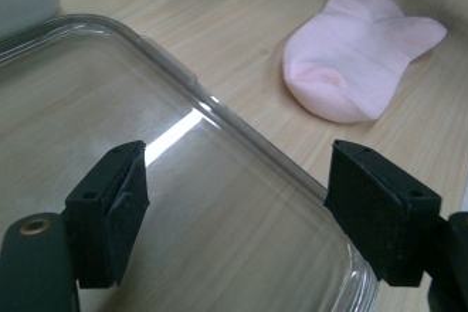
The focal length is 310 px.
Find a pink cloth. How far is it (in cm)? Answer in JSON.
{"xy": [351, 50], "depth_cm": 23.4}
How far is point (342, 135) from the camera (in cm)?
18.5
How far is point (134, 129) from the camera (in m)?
0.15
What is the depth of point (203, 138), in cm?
15.7
